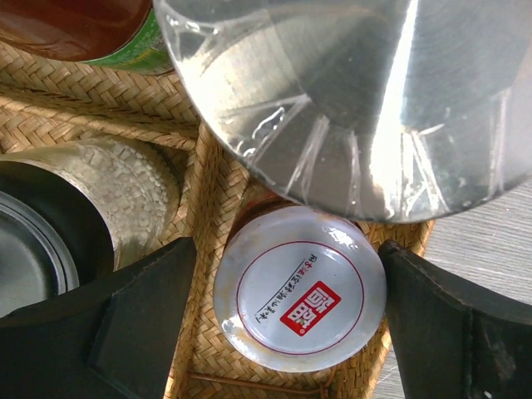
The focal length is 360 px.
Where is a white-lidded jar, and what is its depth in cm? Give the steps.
Pixel: (300, 293)
Endpoints: (220, 265), (381, 317)
Size in pixels = √((381 - 220)² + (317 - 265)²) = 169 px
True size ≈ 5.9 cm
Distance = focal length · true size / size in pixels = 360 · 5.9 / 169 = 12.6 cm
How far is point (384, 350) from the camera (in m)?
0.174
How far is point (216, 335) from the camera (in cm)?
23.9
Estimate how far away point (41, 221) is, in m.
0.100
